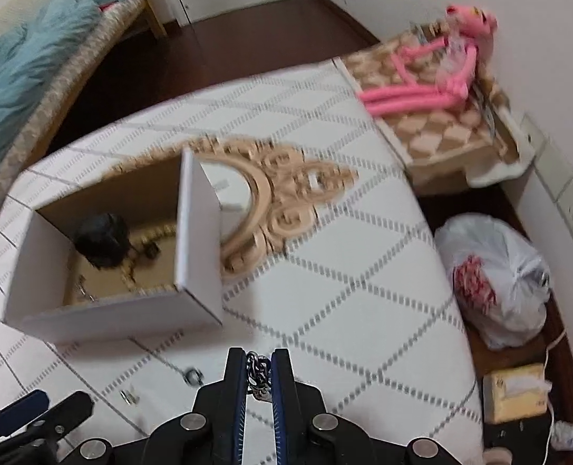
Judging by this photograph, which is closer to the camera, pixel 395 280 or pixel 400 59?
pixel 395 280

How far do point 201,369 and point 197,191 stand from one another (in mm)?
128

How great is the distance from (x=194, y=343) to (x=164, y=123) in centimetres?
29.7

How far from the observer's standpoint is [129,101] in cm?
138.6

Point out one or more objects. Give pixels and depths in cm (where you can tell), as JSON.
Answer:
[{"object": "tissue box", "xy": [516, 392], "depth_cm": 42.6}, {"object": "ornate gold-framed mirror", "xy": [260, 197]}, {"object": "silver chain", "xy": [259, 376]}, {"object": "pink plush toy", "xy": [445, 65], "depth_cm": 60.2}, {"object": "white plastic bag", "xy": [497, 281], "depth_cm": 46.2}]

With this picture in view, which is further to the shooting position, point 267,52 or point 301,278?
point 267,52

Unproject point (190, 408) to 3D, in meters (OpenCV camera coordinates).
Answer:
(-0.066, 0.122, 0.194)

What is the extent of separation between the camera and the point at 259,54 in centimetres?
139.8

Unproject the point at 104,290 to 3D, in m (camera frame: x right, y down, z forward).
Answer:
(-0.165, 0.050, 0.260)

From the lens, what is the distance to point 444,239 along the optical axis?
24.60 inches

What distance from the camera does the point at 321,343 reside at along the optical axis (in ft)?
0.687

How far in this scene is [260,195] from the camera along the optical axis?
289mm

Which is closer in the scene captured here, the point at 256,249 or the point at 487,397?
the point at 256,249

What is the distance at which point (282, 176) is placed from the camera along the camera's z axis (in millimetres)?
298

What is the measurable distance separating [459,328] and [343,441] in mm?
178

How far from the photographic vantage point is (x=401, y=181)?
0.901 feet

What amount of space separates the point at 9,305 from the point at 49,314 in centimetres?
6.8

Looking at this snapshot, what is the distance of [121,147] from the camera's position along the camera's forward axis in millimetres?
383
